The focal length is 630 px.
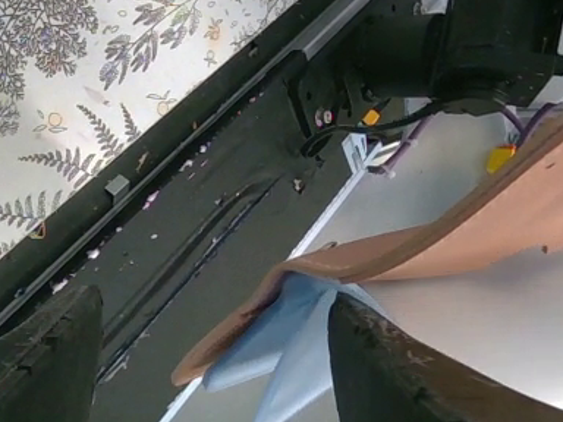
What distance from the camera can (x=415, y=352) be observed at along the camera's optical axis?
4.05 inches

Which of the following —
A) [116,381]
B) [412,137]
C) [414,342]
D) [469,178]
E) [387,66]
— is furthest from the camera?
[469,178]

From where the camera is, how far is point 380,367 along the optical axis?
10.0 centimetres

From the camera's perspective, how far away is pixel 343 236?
1.753ft

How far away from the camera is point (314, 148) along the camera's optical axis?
46.6 centimetres

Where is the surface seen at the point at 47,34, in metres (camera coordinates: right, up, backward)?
(-0.116, 0.087, -0.302)

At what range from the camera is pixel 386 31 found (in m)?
0.49

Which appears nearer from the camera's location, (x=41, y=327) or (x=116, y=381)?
(x=41, y=327)

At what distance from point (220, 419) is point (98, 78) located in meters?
0.25

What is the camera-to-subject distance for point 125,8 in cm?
33.7

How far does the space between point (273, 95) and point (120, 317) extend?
0.612 ft

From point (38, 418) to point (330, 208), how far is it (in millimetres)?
425

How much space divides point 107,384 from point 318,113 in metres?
0.24

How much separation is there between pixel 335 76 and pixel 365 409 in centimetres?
39.9

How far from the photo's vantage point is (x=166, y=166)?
37.9cm

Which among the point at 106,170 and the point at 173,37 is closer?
the point at 106,170

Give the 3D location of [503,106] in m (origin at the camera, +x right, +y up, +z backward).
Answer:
(0.146, 0.069, -0.434)

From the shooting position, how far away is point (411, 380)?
0.296 feet

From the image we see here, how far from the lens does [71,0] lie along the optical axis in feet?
1.02

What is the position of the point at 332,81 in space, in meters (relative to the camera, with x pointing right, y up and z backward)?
(0.037, 0.098, -0.482)

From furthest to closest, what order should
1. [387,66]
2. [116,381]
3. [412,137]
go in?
[412,137] > [387,66] > [116,381]

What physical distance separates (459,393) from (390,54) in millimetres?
424

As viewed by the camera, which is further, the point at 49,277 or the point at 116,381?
the point at 116,381
